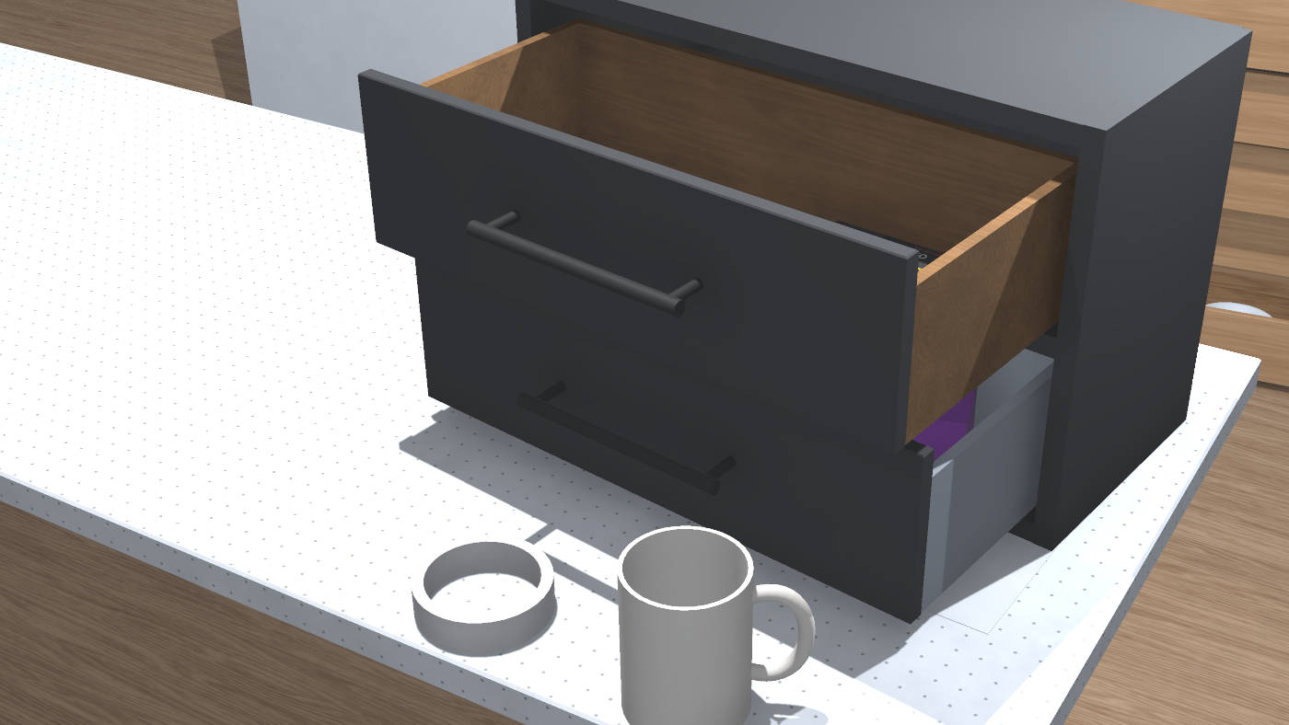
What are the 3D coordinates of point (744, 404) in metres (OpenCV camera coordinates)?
(0.063, 0.026, 1.093)

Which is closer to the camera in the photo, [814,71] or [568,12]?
[814,71]

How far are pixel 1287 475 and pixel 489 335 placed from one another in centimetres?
186.5

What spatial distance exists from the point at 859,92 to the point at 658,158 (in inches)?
7.27

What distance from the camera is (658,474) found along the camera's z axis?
3.861 feet

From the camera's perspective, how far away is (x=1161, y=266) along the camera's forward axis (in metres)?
1.152

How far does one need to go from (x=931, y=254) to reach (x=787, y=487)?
190 mm

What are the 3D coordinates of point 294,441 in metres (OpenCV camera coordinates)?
(-0.263, 0.059, 1.299)

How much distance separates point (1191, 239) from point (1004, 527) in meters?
0.237

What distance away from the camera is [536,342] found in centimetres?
120.4

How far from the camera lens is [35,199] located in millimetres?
1668

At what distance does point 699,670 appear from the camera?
984mm

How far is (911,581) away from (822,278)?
0.218 m

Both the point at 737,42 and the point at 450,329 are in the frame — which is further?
the point at 450,329

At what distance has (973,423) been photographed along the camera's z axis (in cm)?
124.7

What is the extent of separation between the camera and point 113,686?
7.686 feet

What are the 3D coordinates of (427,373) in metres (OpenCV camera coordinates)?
(-0.163, 0.008, 1.305)

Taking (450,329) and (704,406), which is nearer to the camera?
(704,406)

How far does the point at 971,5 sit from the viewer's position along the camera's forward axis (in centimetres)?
119.3

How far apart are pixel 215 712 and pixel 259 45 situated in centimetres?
112.1

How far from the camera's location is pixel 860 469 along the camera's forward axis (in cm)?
105.0
